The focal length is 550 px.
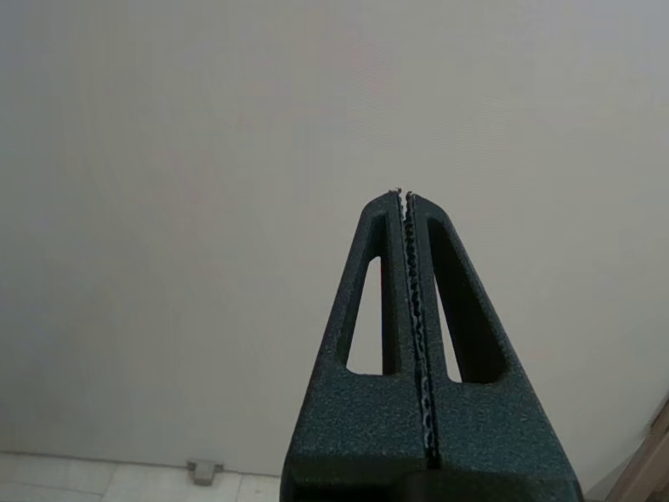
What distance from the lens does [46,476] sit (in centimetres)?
81.0

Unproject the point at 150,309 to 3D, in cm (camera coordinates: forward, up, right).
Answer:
(62.5, -6.6, -21.0)

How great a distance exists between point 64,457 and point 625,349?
798 mm

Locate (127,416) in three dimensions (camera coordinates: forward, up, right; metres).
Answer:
(0.762, -0.229, -0.287)

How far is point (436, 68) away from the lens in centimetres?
43.1

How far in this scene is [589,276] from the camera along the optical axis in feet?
1.775

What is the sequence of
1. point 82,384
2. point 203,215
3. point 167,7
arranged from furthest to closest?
point 82,384 → point 203,215 → point 167,7

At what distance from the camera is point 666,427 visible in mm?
660

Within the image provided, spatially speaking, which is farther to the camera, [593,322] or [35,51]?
[593,322]

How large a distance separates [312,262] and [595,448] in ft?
1.589

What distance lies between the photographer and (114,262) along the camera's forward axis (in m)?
0.587

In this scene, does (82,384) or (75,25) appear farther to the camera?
(82,384)

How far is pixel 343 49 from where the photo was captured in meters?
0.429

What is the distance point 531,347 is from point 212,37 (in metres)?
0.465

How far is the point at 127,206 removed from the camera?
1.772ft

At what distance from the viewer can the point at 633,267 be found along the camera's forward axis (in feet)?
1.735

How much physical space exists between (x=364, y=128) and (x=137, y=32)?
0.201 metres

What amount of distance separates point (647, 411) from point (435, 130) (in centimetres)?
47.3

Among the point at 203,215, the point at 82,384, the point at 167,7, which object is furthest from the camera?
the point at 82,384

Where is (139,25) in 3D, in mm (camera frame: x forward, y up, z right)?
(434, 181, -156)

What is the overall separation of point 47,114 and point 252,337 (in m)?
0.316

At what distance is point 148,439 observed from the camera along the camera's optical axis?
2.606ft

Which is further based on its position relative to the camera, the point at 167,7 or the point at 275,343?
the point at 275,343
